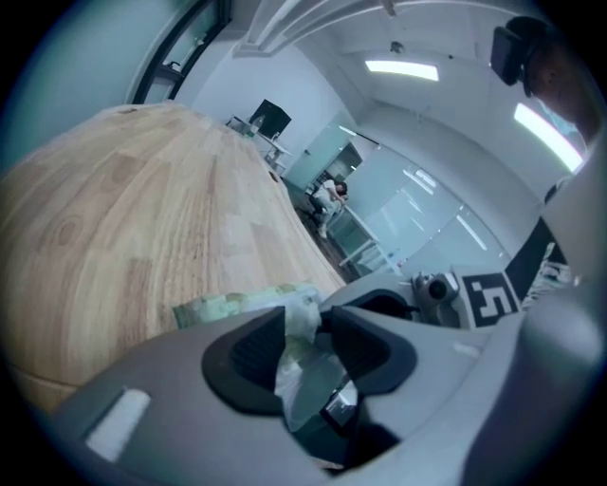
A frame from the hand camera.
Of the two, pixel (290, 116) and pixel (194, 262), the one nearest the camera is pixel (194, 262).
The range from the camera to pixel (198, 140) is 39 centimeters.
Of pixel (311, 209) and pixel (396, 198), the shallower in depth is pixel (396, 198).
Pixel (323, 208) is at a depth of 249 centimeters.
